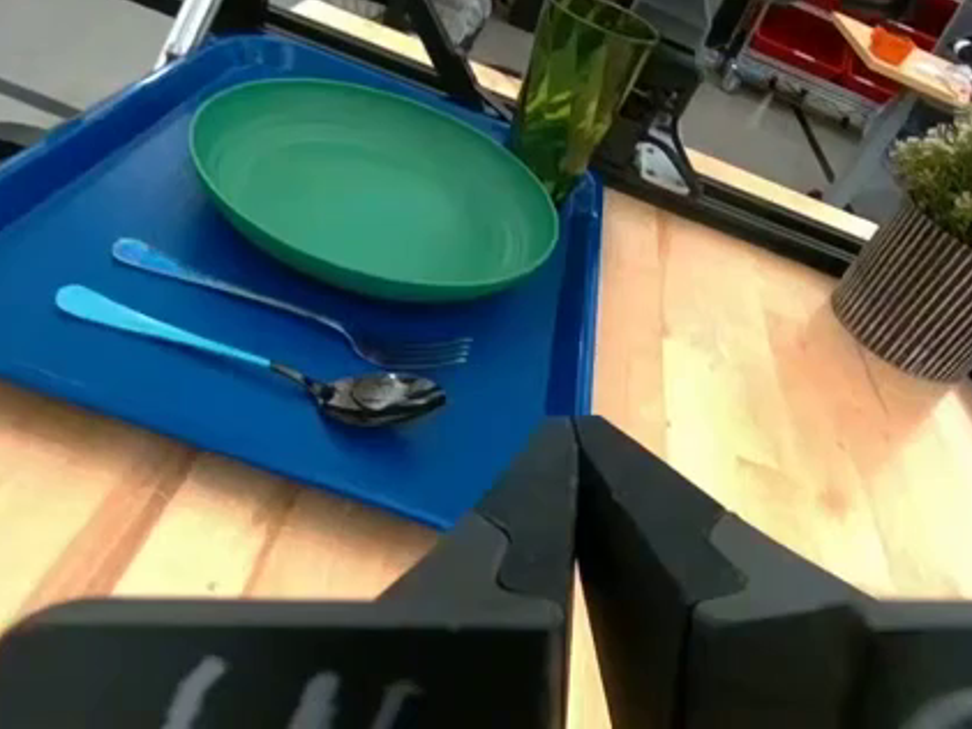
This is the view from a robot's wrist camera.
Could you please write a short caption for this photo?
A blue tray holding a green plate, a fork, a spoon and a green cup sits on a wooden table in front of a robot gripper.

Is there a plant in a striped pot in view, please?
Yes, there is a plant in a striped pot on the right side.

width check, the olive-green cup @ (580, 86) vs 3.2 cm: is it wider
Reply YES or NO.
YES

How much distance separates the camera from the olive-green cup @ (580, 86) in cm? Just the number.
53.4

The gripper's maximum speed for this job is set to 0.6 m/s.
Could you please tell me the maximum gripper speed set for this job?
The maximum gripper speed is set to 0.6 m/s.

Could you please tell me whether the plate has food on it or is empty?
It is empty.

